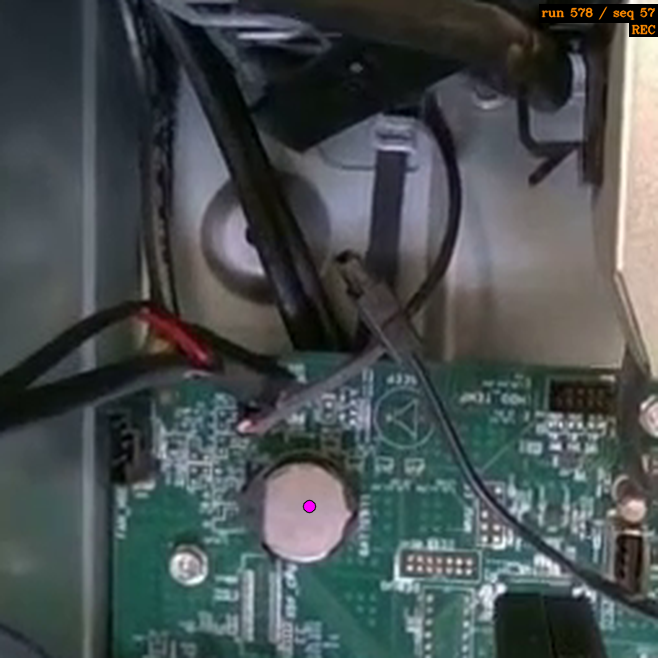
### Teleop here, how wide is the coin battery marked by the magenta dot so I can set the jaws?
2.2 centimeters.

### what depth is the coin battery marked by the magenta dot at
20.5 centimeters.

